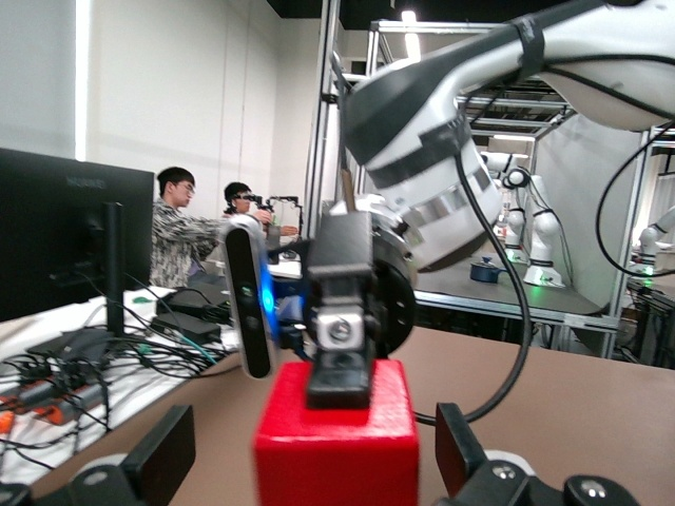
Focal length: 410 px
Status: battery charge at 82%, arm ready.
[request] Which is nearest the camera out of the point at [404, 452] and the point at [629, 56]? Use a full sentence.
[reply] Between the point at [404, 452] and the point at [629, 56], the one more in the foreground is the point at [404, 452].
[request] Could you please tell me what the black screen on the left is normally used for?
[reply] Displaying images from a computer
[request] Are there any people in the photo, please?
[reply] Yes, there are.
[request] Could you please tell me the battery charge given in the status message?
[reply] The battery charge is 82%.
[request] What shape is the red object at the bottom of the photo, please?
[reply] It is a box shape with flat sides.
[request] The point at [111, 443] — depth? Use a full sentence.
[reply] Judging by eye, the point at [111, 443] is 604 mm from the camera.
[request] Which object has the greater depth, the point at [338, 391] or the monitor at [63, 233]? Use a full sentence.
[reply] Between the point at [338, 391] and the monitor at [63, 233], the greater distance from the camera belongs to the monitor at [63, 233].
